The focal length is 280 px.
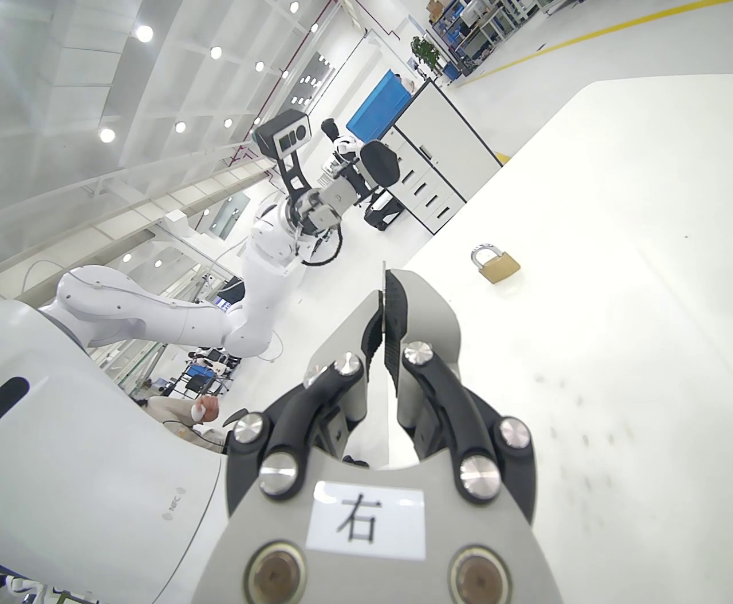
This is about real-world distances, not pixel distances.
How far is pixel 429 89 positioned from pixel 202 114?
4.248m

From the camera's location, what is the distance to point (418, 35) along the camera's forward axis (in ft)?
16.304

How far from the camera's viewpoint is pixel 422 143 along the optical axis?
77.65 inches

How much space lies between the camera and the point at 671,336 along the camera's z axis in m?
0.191

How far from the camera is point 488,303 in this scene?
1.229 ft

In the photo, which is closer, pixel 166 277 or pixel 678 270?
pixel 678 270

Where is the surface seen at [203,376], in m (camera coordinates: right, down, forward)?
(-2.929, 1.569, 4.448)

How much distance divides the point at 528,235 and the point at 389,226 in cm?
328.8

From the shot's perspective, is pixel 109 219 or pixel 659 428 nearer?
pixel 659 428

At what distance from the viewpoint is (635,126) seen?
334 mm

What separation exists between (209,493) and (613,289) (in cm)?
54.4

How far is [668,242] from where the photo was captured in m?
0.229

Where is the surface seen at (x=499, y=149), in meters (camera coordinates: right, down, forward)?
(1.116, -1.225, 2.472)

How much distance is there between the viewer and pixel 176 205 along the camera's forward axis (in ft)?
14.490

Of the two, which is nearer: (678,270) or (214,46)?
(678,270)

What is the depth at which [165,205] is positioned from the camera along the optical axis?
4.314 meters

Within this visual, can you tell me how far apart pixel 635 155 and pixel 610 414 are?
1.006 ft
